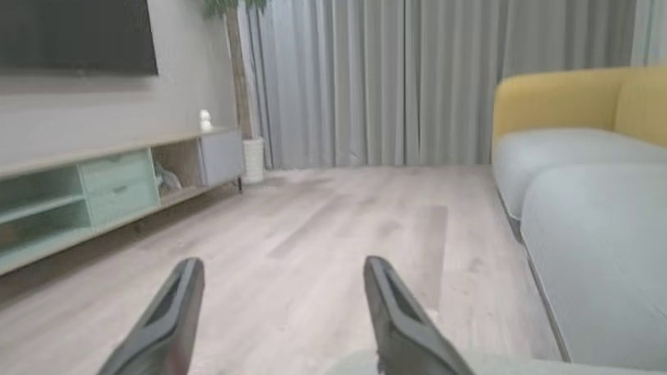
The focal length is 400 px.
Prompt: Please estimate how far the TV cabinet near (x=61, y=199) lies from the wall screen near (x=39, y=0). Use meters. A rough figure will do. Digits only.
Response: 0.9

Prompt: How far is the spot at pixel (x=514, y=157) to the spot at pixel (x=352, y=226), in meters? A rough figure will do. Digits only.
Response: 0.8

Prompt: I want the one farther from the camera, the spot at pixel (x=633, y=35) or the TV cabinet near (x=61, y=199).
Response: spot at pixel (x=633, y=35)

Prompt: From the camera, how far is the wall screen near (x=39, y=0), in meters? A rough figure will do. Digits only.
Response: 1.8

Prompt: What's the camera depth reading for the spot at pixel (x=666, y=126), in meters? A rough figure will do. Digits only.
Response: 1.9

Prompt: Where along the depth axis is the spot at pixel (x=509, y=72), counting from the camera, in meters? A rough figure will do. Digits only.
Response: 3.5

